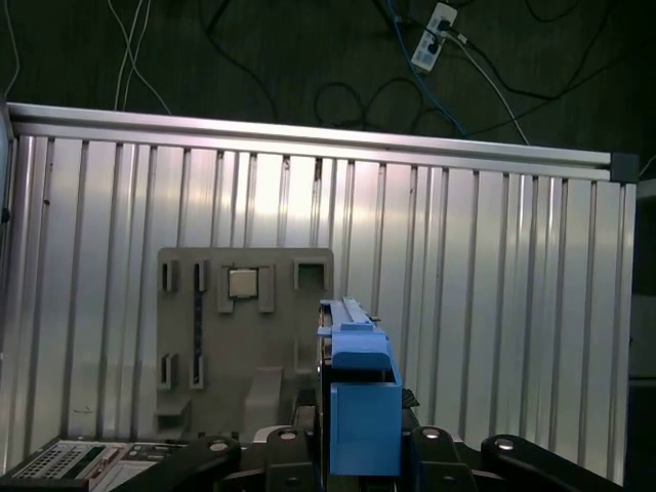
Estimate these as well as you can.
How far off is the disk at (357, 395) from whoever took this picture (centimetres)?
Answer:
11.8
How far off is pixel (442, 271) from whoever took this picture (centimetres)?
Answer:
51.1
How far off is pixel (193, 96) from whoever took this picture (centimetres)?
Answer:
133.1
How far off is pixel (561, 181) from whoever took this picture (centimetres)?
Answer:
52.4
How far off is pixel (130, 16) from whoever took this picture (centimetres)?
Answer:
132.4
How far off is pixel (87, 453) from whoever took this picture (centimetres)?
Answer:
43.5
